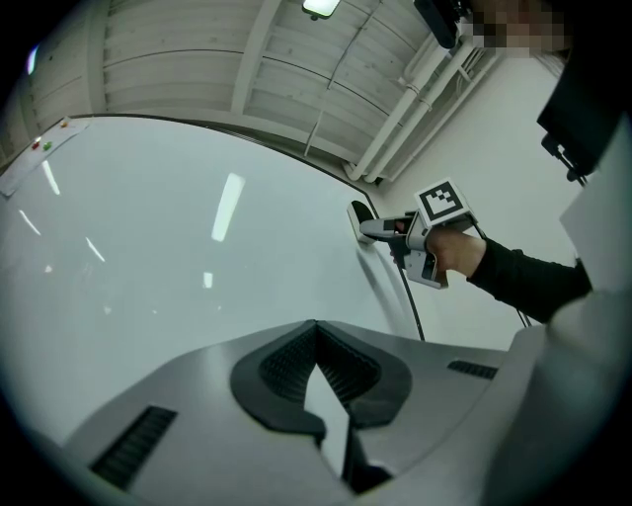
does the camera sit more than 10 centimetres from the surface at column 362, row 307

Yep

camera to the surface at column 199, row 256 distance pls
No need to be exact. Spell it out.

Fifteen centimetres

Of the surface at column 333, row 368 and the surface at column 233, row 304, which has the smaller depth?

The surface at column 333, row 368

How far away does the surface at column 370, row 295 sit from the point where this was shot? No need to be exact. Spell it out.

Twenty-eight centimetres

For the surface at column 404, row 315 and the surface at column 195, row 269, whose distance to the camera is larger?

The surface at column 404, row 315

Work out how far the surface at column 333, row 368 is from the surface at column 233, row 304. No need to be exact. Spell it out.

Twelve centimetres

